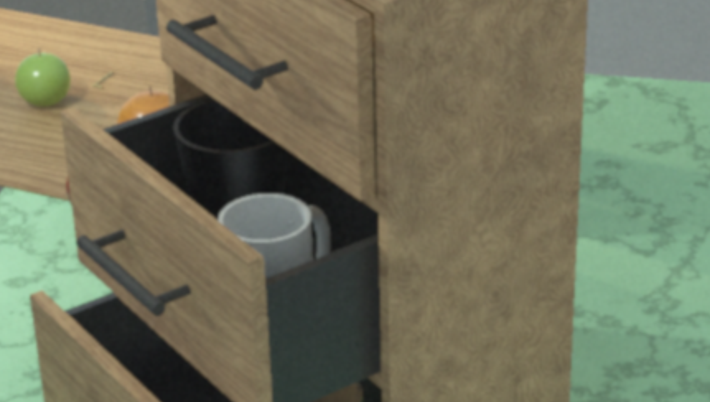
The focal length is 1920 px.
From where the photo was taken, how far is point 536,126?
136.0 cm

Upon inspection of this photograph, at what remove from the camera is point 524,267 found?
141.6cm

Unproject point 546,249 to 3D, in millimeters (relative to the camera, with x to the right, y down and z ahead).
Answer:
(140, 36, 1422)

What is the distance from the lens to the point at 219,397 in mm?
1620

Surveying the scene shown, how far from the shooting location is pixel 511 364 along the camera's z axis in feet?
4.769

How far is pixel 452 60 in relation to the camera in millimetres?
1286

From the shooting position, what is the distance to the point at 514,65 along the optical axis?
1.322 m

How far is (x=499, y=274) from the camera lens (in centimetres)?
140.3

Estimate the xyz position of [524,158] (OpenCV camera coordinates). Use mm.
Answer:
(120, -30, 1367)

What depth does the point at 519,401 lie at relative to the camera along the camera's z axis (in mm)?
1478

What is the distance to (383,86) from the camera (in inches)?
49.69
